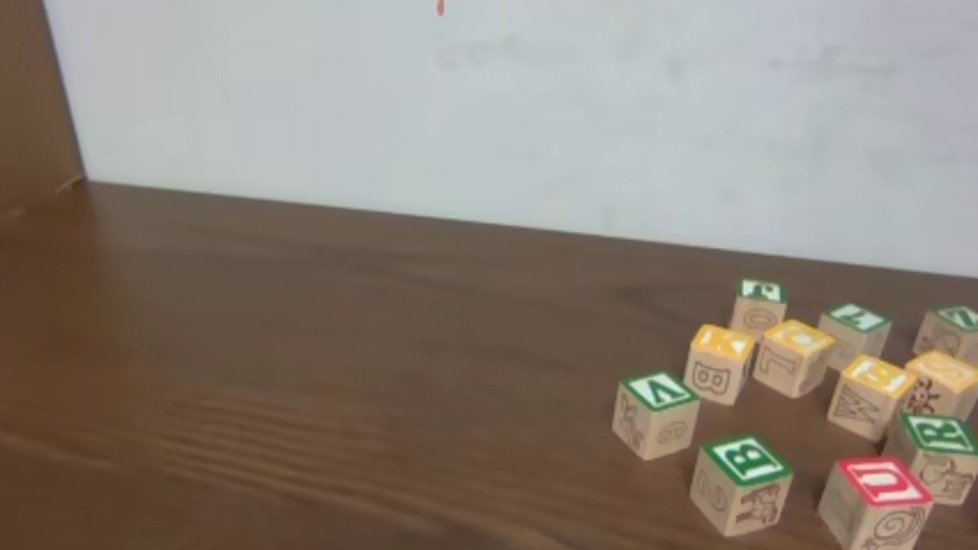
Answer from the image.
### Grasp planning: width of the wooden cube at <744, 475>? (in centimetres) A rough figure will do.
around 4 centimetres

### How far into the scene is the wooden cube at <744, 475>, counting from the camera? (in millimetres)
around 320 millimetres

